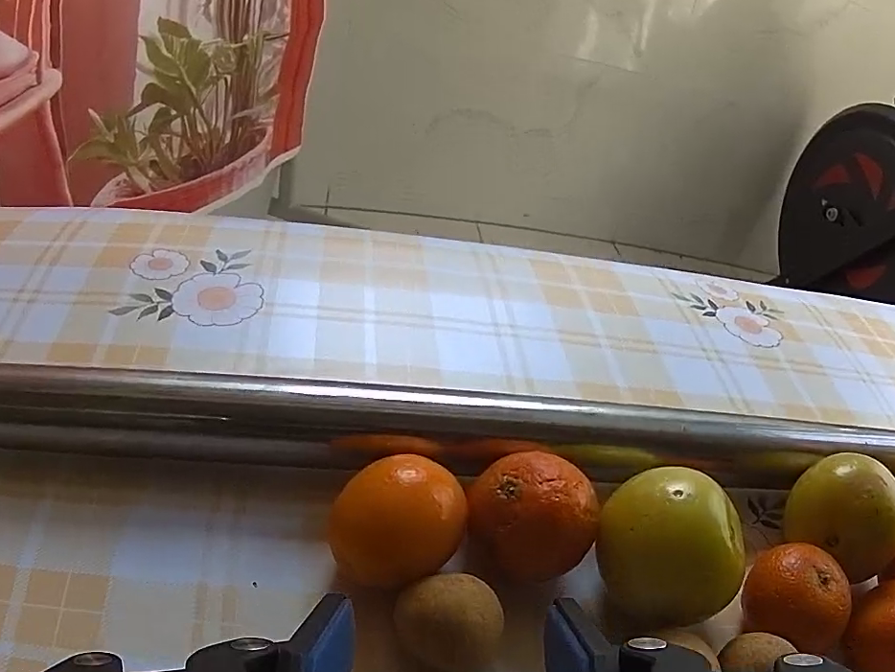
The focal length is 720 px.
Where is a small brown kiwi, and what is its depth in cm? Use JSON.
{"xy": [450, 618], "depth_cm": 18.0}
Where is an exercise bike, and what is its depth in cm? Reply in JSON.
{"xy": [892, 212], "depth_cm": 95.0}
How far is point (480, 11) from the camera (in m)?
1.075
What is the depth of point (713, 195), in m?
1.386
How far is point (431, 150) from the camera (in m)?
1.255
